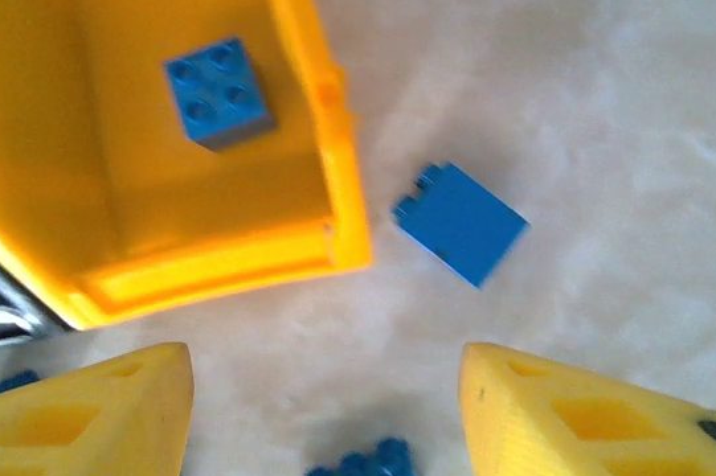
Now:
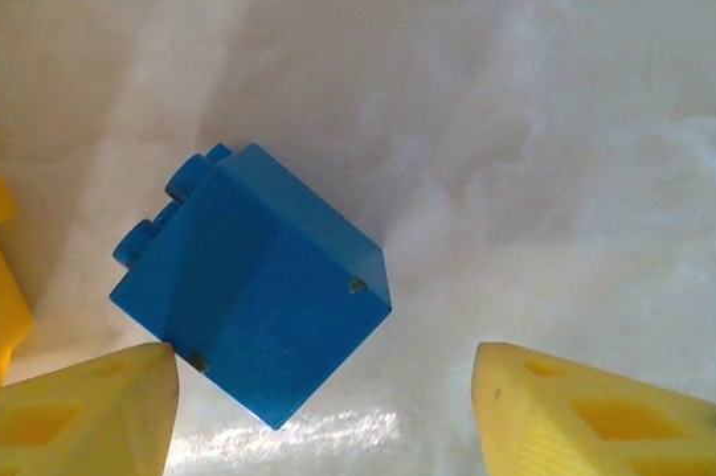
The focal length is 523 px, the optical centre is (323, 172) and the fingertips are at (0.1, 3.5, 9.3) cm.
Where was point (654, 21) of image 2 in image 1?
[672, 81]
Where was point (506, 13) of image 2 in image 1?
[599, 71]
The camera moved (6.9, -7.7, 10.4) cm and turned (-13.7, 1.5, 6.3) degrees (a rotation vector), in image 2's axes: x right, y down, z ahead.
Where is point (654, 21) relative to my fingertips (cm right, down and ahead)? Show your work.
In image 1: (672, 81)
Lens distortion: small
Corrected for the turn = (672, 81) rotated by (13.7, -1.5, -6.3) degrees = (661, -94)
Shift in y = -94 - 21 = -115 px
Pixels from centre = -94 - 172 = -266 px
Depth = (focal length * move down - pixels from centre * move ahead) / shift = (523 * (-7.7) - (-266) * 10.4) / (-115) = (-4027.1 - (-2766.4)) / (-115) = -1260.7 / (-115) = 11.0 cm
Right of the camera = (x - centre x) * depth / focal length = (654 - 323) * 11.0 / 523 = 7.0 cm
Down from the camera = (y - centre y) * depth / focal length = (21 - 172) * 11.0 / 523 = -3.2 cm
From the fingertips = (right, down, depth) - fingertips = (7.0, -3.2, 11.0) - (0.1, 3.5, 9.3) = (6.9, -6.7, 1.7) cm
Between the fingers? no
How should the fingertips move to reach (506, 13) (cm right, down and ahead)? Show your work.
In image 1: (599, 71)
Lens distortion: small
Corrected for the turn = (599, 71) rotated by (13.7, -1.5, -6.3) degrees = (584, -98)
Shift in y = -98 - 13 = -111 px
Pixels from centre = -98 - 172 = -270 px
Depth = (focal length * move down - pixels from centre * move ahead) / shift = (523 * (-7.7) - (-270) * 10.4) / (-111) = (-4027.1 - (-2808)) / (-111) = -1219.1 / (-111) = 11.0 cm
Right of the camera = (x - centre x) * depth / focal length = (506 - 323) * 11.0 / 523 = 3.8 cm
Down from the camera = (y - centre y) * depth / focal length = (13 - 172) * 11.0 / 523 = -3.3 cm
From the fingertips = (right, down, depth) - fingertips = (3.8, -3.3, 11.0) - (0.1, 3.5, 9.3) = (3.7, -6.8, 1.7) cm
Between the fingers? no
